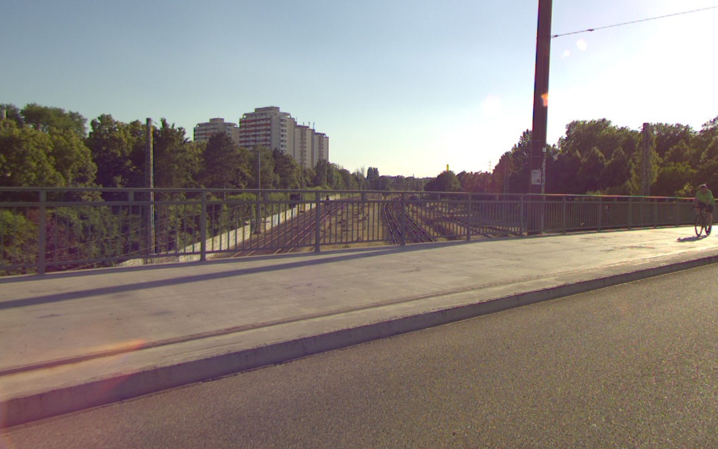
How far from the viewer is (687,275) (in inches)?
390

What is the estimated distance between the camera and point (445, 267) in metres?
8.84

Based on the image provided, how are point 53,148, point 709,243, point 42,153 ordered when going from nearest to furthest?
point 709,243, point 42,153, point 53,148

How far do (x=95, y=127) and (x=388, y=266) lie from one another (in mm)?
71765

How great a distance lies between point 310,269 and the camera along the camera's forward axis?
332 inches

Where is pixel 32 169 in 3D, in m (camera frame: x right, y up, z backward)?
(-32.82, 5.39, -54.08)

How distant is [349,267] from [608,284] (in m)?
4.19

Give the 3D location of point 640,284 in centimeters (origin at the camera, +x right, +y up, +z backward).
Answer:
(459, -93, -887)

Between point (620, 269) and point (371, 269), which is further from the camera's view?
point (620, 269)

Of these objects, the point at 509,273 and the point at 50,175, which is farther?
the point at 50,175

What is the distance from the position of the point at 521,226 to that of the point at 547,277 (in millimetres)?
7447

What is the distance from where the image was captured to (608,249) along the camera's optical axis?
39.5ft

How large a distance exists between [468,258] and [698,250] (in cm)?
622

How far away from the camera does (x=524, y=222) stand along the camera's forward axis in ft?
50.9

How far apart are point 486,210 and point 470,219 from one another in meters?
0.72

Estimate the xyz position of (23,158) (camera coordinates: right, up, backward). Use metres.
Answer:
(-33.07, 6.29, -52.95)

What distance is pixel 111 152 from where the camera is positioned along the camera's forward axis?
233 feet

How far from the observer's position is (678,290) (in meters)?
8.35

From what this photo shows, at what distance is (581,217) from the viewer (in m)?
17.5

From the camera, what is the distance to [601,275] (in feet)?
28.8

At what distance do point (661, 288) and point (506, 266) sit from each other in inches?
92.3

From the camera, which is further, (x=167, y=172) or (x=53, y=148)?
(x=53, y=148)

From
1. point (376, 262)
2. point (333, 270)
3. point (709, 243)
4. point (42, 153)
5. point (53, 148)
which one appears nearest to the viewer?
point (333, 270)
